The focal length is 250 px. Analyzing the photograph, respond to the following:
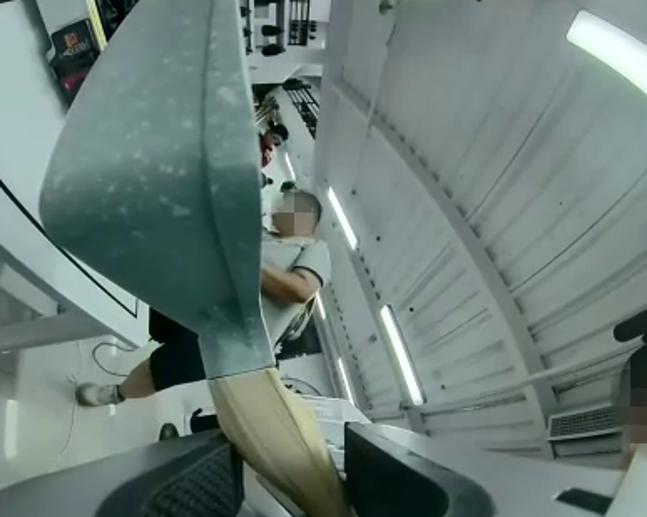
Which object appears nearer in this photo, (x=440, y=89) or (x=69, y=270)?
(x=69, y=270)

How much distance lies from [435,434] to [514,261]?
2481 mm

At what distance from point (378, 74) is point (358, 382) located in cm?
462.4

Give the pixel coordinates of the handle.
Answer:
(290, 484)

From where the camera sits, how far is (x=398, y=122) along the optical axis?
9.700 ft

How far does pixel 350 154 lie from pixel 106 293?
418.2 centimetres

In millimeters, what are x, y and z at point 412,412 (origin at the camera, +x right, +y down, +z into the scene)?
(1284, 2081, 3037)

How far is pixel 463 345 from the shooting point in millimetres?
2419

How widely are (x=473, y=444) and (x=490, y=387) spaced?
0.78m

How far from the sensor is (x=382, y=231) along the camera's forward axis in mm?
3735

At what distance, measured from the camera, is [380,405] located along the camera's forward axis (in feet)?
12.03

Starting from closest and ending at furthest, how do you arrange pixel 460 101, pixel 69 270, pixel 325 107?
pixel 69 270 → pixel 460 101 → pixel 325 107

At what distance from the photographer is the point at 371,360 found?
12.989 feet

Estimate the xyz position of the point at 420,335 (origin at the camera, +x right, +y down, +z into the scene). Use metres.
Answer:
(1.297, 0.981, 3.156)

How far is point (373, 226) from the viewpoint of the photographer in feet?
12.88

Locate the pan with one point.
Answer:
(163,158)

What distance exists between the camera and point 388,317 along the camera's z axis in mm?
3163

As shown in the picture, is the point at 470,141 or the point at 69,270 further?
the point at 470,141

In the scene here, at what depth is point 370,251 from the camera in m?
4.15
